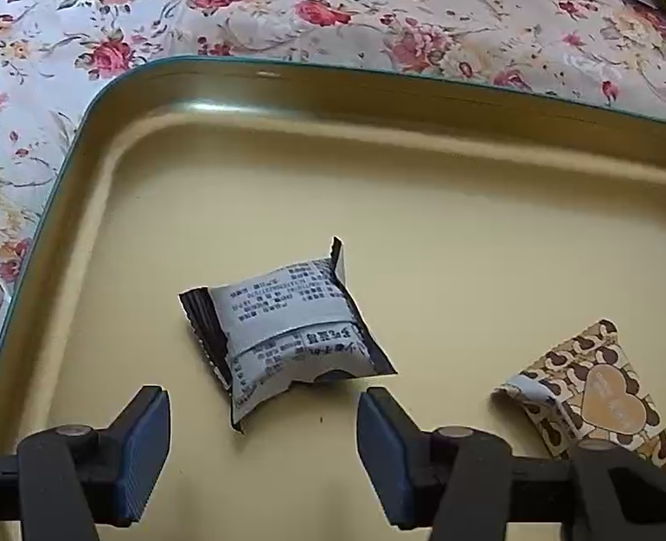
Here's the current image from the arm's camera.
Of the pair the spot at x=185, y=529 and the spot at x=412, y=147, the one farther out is the spot at x=412, y=147.
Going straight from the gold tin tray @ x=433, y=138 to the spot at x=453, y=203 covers 3.5 cm.
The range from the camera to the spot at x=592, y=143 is 27.8 cm.
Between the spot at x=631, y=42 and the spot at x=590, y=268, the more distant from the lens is the spot at x=631, y=42.
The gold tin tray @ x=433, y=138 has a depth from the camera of 27.8 cm.
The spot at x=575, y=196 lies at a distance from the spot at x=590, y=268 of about 3.7 cm.
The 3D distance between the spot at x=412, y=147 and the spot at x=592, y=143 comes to 8.6 cm.
